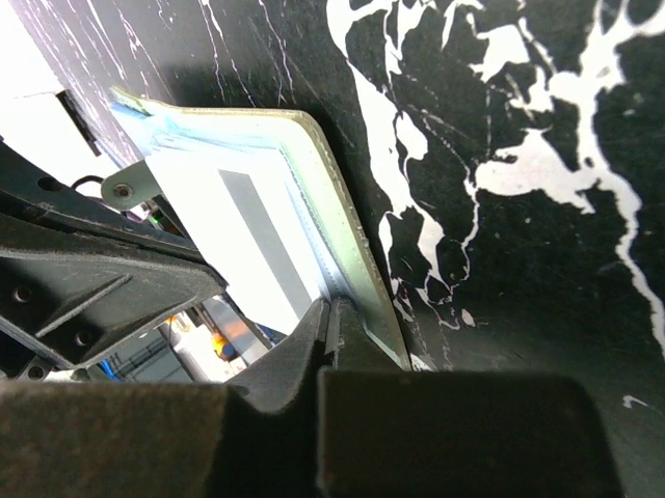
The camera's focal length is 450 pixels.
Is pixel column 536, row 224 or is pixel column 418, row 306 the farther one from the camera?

pixel column 418, row 306

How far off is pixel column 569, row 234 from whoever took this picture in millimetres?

63

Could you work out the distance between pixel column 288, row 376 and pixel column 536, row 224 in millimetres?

49

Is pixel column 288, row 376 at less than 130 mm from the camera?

Yes

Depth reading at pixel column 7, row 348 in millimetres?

190

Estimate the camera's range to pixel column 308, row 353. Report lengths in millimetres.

93

